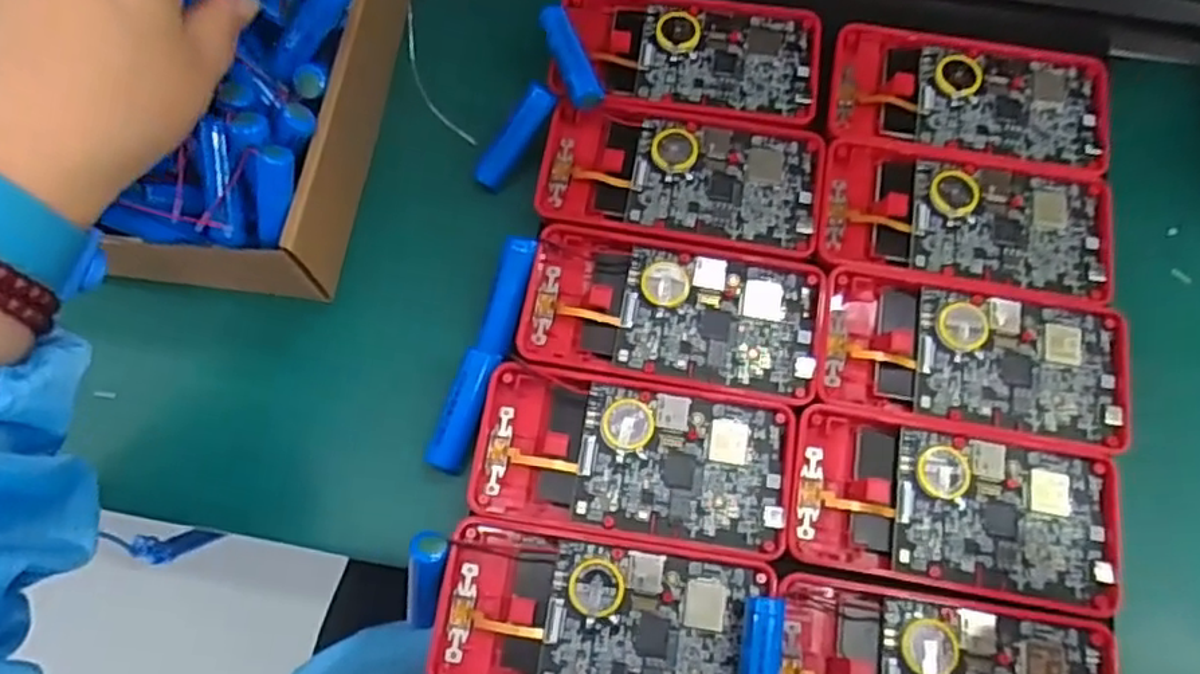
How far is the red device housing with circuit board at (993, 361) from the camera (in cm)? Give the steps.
Edge pixels: (826, 327), (1130, 383)
Physical span ≈ 12.7 cm
Span in pixels = √((1130 − 826)² + (383 − 327)²) = 309 px
Focal length ≈ 800 px
Depth = focal length × physical span ÷ span in pixels = 800 × 12.7 ÷ 309 = 32.9 cm
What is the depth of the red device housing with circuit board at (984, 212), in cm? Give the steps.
Edge pixels: (823, 198), (1112, 241)
Physical span ≈ 12.7 cm
Span in pixels = √((1112 − 823)² + (241 − 198)²) = 292 px
Depth = focal length × physical span ÷ span in pixels = 800 × 12.7 ÷ 292 = 34.8 cm
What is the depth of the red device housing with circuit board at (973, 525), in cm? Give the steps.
Edge pixels: (791, 480), (1121, 542)
Physical span ≈ 13.0 cm
Span in pixels = √((1121 − 791)² + (542 − 480)²) = 336 px
Depth = focal length × physical span ÷ span in pixels = 800 × 13.0 ÷ 336 = 31.0 cm
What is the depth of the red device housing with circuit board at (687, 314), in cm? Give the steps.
Edge pixels: (526, 289), (821, 337)
Physical span ≈ 12.5 cm
Span in pixels = √((821 − 526)² + (337 − 289)²) = 299 px
Depth = focal length × physical span ÷ span in pixels = 800 × 12.5 ÷ 299 = 33.4 cm
